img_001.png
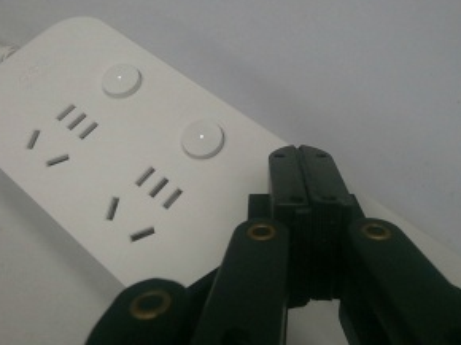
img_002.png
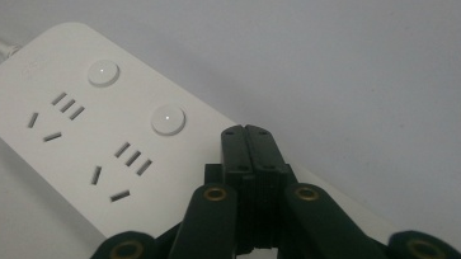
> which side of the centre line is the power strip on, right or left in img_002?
left
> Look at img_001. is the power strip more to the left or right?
left
